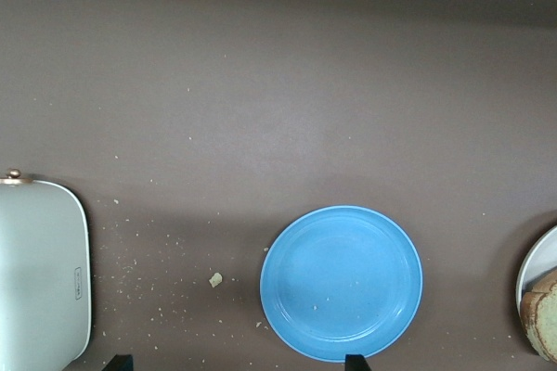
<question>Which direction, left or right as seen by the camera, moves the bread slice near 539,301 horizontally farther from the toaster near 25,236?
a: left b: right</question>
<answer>b</answer>
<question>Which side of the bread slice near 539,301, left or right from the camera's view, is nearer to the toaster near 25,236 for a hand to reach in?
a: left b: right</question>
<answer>a</answer>
